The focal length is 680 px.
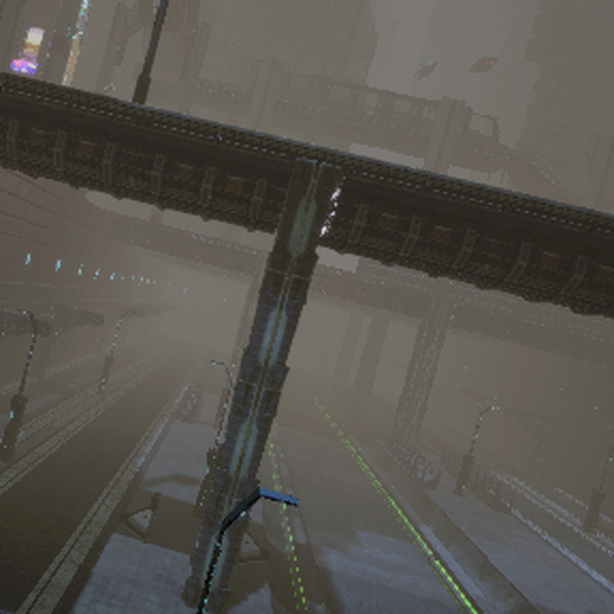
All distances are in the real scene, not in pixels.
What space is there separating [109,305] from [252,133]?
149 feet

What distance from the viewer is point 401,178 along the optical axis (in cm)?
1805

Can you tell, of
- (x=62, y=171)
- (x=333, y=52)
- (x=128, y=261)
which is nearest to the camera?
(x=62, y=171)

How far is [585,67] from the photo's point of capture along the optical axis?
8081 centimetres

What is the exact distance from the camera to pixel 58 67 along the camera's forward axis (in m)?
43.6

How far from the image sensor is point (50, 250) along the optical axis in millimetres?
38719

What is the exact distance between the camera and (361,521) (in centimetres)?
3544

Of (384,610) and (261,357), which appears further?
(384,610)

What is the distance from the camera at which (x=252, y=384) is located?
58.6ft

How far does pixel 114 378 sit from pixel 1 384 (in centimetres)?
1345

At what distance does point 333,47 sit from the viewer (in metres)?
77.9

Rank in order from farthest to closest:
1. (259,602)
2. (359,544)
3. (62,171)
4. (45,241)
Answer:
(45,241) > (359,544) > (259,602) > (62,171)

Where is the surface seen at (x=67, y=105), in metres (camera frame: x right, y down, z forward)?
(-6.23, -5.24, 16.73)

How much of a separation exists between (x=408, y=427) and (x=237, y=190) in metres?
39.5

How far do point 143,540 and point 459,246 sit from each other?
1279 centimetres

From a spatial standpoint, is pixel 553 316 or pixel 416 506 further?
pixel 553 316

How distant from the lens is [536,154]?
6742 centimetres

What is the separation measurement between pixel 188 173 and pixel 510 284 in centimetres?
863

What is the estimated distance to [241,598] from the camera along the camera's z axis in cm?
1937

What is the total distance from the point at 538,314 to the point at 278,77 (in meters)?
30.1

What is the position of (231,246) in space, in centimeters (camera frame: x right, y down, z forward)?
(-631, -491, 5451)

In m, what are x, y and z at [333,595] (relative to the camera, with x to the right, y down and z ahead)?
(0.72, 10.04, 24.68)

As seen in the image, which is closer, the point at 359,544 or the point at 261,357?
the point at 261,357
